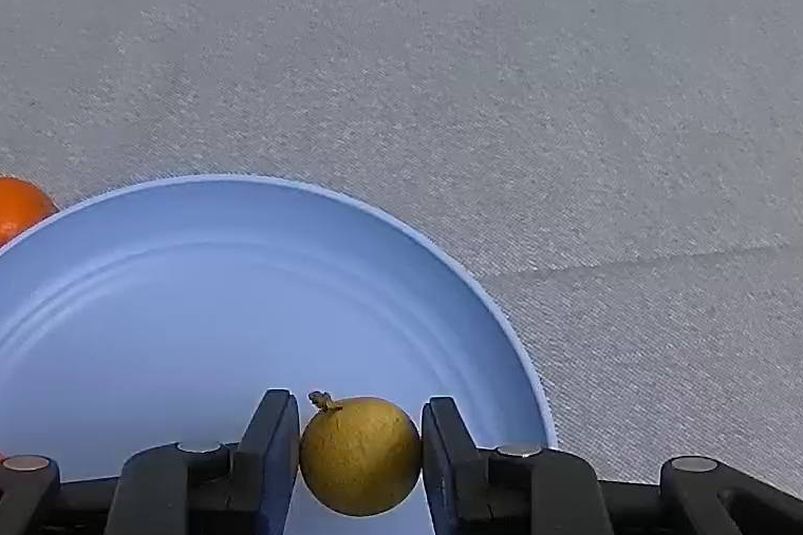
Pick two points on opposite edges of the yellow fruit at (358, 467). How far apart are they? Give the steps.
True size ≈ 2.0 cm
Opposite edges: (354, 515), (366, 397)
Size in pixels = √((366 − 354)² + (515 − 397)²) = 119 px
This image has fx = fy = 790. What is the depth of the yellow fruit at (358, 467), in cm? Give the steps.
Depth = focal length × true size / size in pixels = 790 × 2.0 / 119 = 13.3 cm
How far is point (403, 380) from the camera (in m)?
0.236
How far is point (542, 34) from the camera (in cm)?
32.5
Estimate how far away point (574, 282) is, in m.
0.259
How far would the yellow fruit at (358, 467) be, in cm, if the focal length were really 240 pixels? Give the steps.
Depth = focal length × true size / size in pixels = 240 × 2.0 / 119 = 4.0 cm
